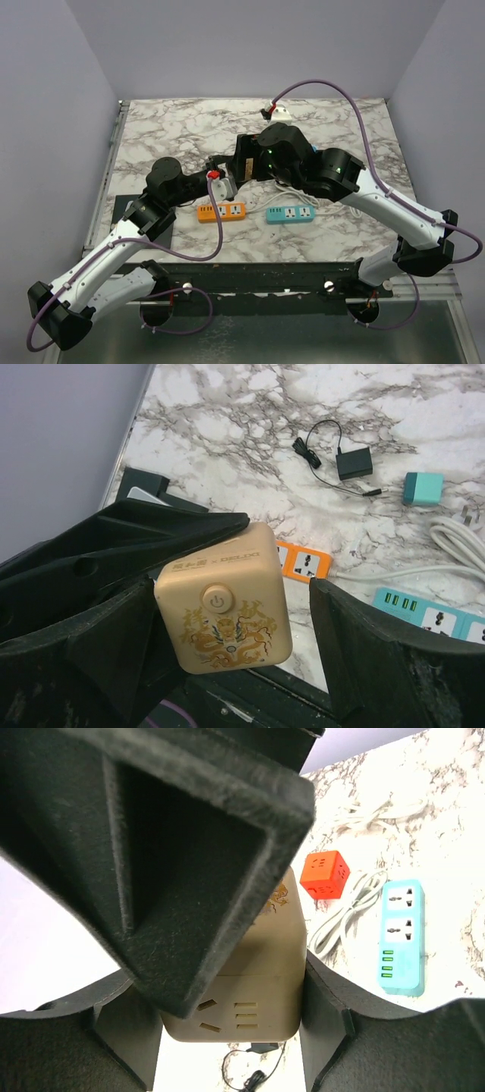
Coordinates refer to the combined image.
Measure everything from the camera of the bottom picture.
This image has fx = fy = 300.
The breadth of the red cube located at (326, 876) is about 9 centimetres.
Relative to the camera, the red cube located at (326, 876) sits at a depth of 47 centimetres.
